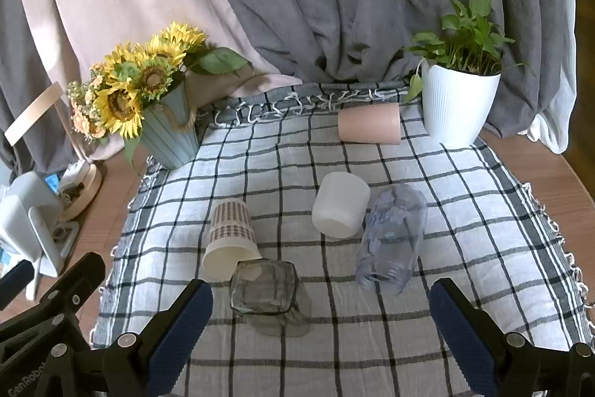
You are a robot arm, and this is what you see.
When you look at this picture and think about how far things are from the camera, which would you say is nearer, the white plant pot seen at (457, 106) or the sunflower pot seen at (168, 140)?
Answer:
white plant pot
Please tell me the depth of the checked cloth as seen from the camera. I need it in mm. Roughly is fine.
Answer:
273
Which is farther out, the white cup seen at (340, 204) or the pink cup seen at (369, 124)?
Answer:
pink cup
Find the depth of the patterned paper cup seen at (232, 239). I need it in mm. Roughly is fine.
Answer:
306
